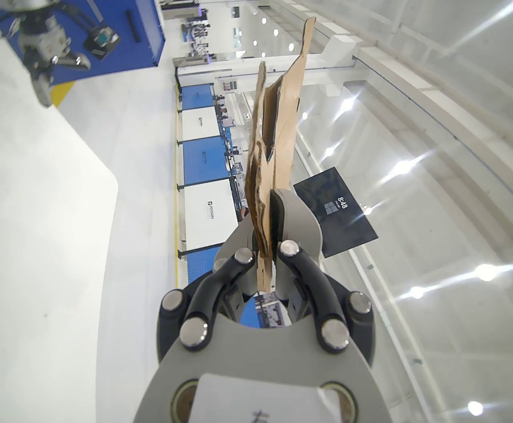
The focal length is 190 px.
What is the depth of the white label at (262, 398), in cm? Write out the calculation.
Physical span ~ 3.5 cm
Edges: (194, 398), (338, 398)
Span in the image = 338 - 194 = 144 px
Depth = focal length * physical span / span in the image = 190 * 3.5 / 144 = 4.6 cm
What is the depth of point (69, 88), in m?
1.40
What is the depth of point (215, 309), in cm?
6.8
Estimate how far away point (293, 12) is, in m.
5.39
